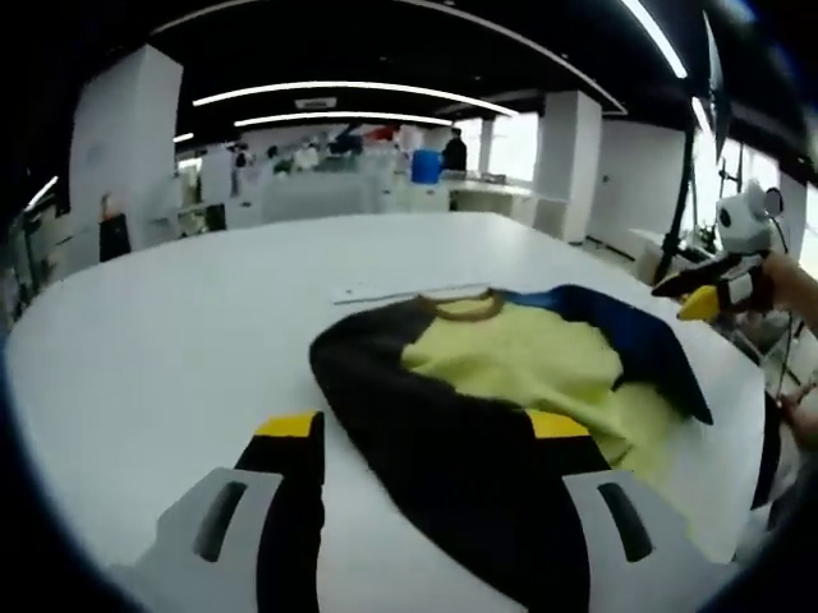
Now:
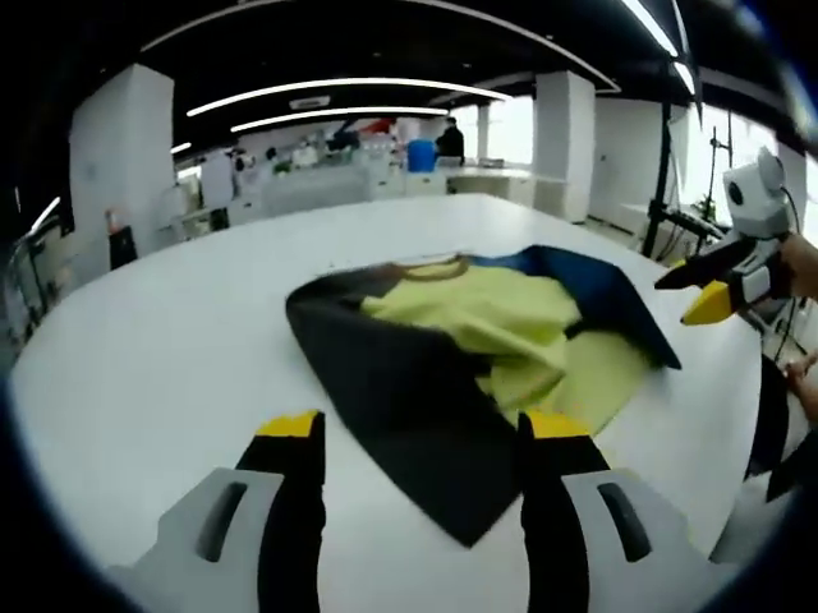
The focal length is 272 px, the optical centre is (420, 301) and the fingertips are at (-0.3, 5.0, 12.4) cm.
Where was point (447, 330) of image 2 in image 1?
[500, 390]
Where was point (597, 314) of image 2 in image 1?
[638, 367]
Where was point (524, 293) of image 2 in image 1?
[569, 343]
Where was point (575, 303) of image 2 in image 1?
[618, 354]
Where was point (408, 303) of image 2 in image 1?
[451, 353]
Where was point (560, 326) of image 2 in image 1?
[608, 383]
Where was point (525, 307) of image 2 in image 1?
[574, 361]
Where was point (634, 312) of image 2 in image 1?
[676, 366]
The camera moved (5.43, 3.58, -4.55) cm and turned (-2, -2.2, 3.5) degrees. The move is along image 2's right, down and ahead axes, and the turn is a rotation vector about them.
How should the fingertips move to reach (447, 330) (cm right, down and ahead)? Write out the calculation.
In image 1: (500, 390)
Lens distortion: too large to triangulate
Depth ~ 21.6 cm
Right of the camera = (x - centre x) * depth / focal length = (447 - 420) * 21.6 / 272 = 2.1 cm
Down from the camera = (y - centre y) * depth / focal length = (330 - 301) * 21.6 / 272 = 2.3 cm
Offset = (right, down, depth) - fingertips = (2.1, 2.3, 21.6) - (-0.3, 5.0, 12.4) = (2.4, -2.7, 9.2) cm
Between the fingers? no
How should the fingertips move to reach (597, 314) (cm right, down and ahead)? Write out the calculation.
In image 1: (638, 367)
Lens distortion: too large to triangulate
Depth ~ 27.1 cm
Right of the camera ~ 20.9 cm
Down from the camera ~ 1.6 cm
Offset = (right, down, depth) - fingertips = (20.9, 1.6, 27.1) - (-0.3, 5.0, 12.4) = (21.2, -3.4, 14.7) cm
Between the fingers? no
